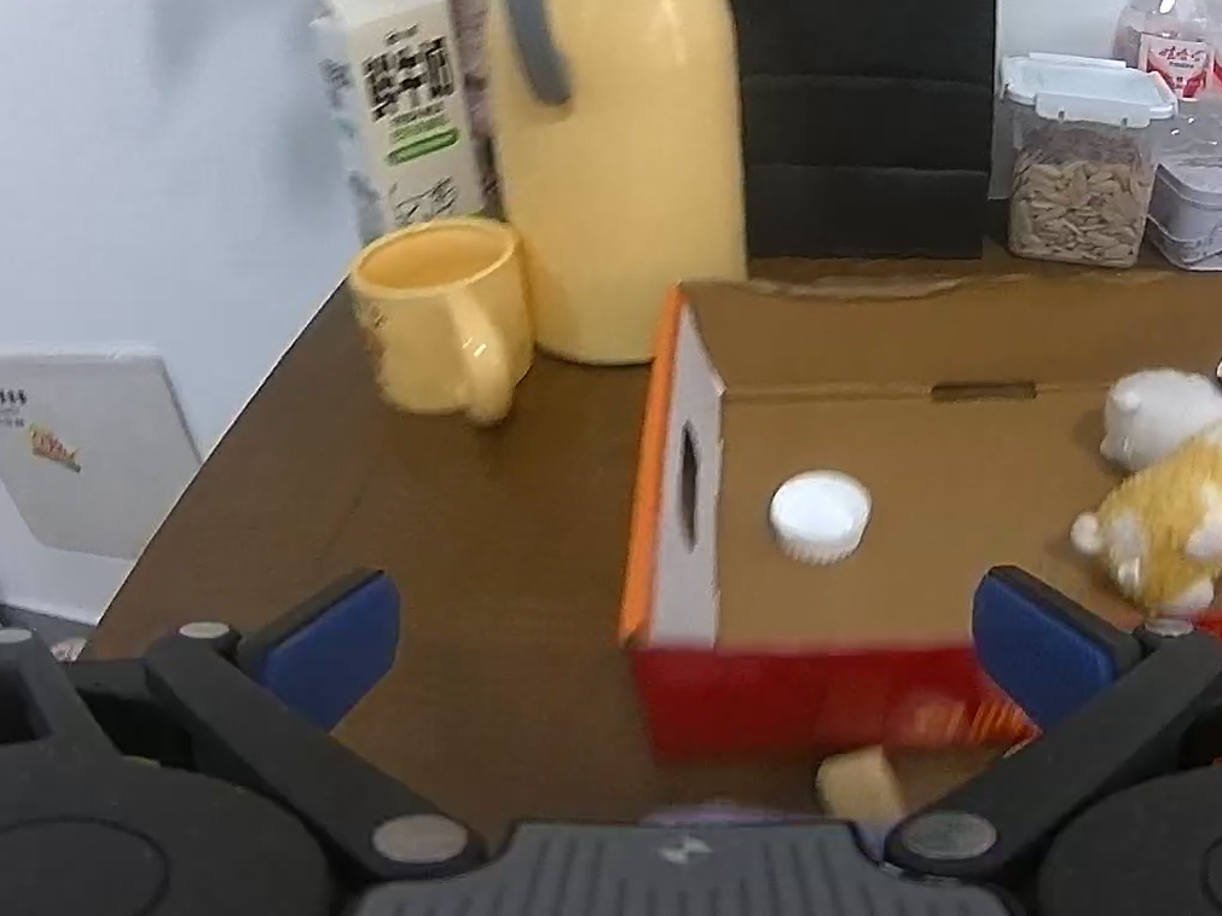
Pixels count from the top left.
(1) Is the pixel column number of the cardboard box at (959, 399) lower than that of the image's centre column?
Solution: no
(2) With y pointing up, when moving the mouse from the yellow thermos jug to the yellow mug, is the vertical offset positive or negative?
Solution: negative
